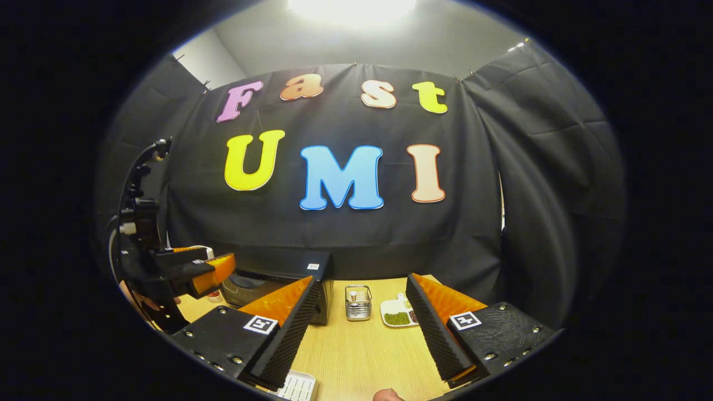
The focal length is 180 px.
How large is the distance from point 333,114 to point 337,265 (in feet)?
2.508

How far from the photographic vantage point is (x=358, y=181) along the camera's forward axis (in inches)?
28.41

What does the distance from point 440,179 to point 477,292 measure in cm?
66.8

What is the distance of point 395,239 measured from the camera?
2.353 feet

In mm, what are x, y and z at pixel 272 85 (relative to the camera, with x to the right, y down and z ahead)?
(-490, -776, 718)

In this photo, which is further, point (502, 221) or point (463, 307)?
point (502, 221)

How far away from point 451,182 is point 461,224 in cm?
22.2

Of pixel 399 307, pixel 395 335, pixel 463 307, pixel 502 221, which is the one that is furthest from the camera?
pixel 502 221

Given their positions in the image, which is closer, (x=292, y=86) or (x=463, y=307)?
(x=463, y=307)

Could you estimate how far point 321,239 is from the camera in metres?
0.708

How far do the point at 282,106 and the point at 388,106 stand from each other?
1.748 feet

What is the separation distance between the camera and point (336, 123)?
0.731m

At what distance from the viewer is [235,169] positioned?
2.256ft

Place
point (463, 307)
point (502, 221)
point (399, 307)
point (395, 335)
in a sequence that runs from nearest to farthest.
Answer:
point (463, 307)
point (395, 335)
point (399, 307)
point (502, 221)

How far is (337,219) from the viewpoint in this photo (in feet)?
2.345

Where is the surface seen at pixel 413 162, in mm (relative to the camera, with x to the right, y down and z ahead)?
(244, -207, 738)

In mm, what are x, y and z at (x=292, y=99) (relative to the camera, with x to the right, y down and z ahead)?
(-333, -606, 724)

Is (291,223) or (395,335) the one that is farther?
(291,223)

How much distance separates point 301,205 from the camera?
0.709 meters

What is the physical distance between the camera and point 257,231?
697 millimetres

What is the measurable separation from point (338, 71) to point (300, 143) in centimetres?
59.0

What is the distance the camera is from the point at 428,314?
0.273 feet

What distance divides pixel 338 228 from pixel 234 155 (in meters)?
0.644
